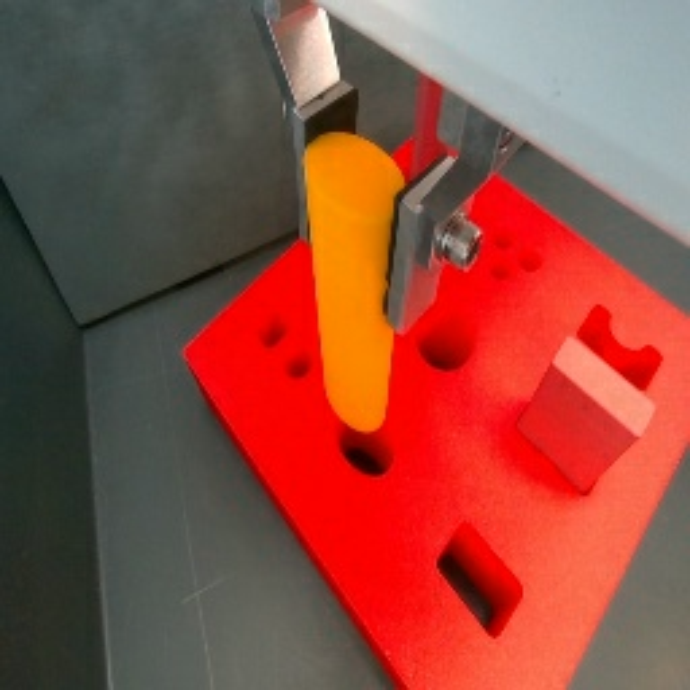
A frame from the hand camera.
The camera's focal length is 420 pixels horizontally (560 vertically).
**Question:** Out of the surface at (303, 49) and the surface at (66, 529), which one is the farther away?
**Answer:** the surface at (66, 529)

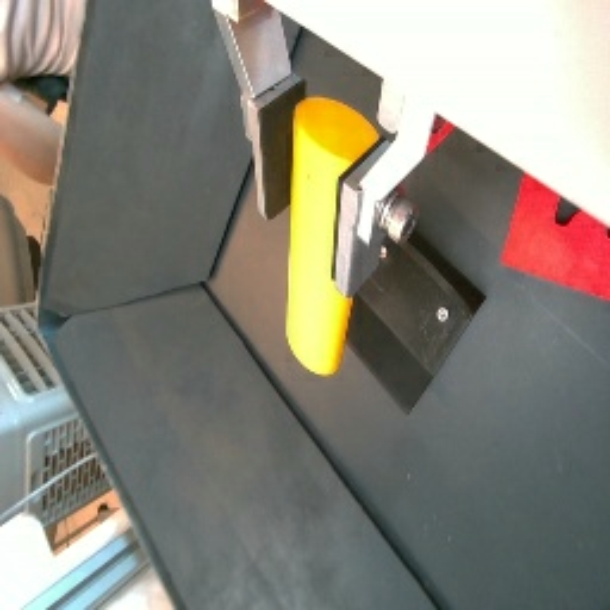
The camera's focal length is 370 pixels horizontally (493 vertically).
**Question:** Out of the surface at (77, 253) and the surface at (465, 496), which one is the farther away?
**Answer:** the surface at (77, 253)

